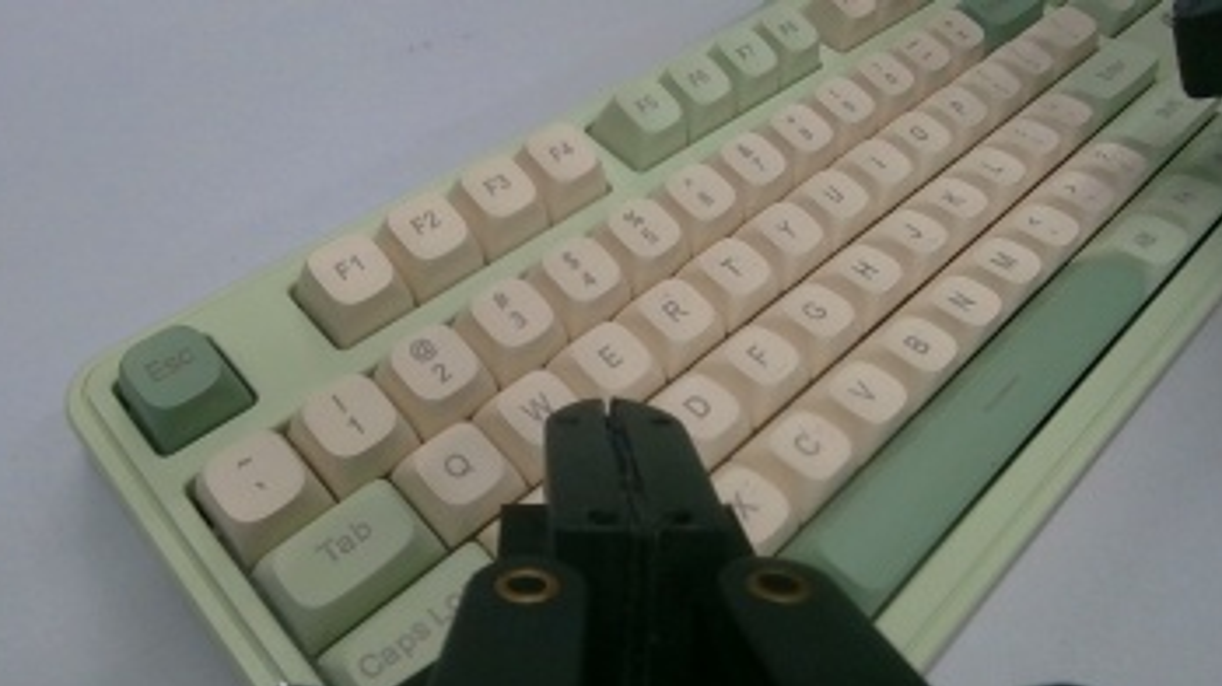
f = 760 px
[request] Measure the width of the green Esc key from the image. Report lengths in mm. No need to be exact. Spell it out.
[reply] eighteen millimetres
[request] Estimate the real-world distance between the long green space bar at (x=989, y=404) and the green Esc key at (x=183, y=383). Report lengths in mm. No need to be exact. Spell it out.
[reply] one hundred fifty-two millimetres
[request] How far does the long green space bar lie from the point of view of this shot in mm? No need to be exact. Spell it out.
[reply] one hundred forty-nine millimetres
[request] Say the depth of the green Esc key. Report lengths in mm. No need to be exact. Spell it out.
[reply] one hundred thirty-three millimetres
